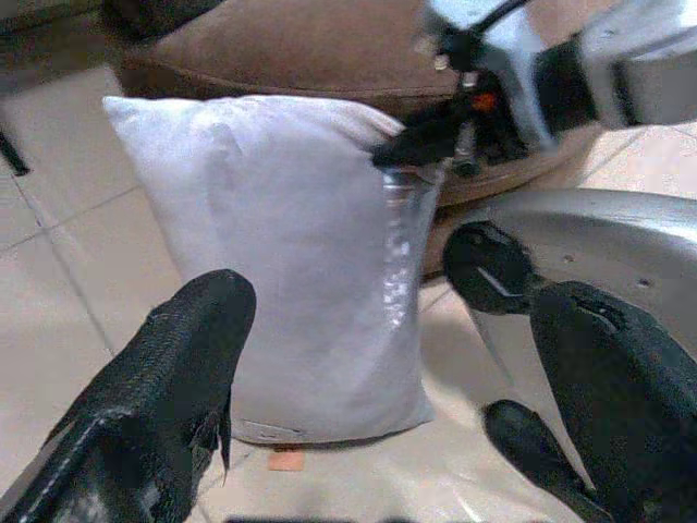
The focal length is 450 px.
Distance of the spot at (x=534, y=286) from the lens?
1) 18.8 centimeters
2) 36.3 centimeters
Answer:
2)
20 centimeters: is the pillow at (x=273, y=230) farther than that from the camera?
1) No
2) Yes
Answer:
2)
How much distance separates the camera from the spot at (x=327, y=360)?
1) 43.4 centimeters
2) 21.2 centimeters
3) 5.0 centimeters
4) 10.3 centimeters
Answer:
1)
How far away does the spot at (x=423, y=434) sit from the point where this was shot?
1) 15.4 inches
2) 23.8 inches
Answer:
2)
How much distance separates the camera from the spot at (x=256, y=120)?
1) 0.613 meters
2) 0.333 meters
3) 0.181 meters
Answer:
2)
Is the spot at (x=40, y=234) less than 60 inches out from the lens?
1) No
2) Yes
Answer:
2)
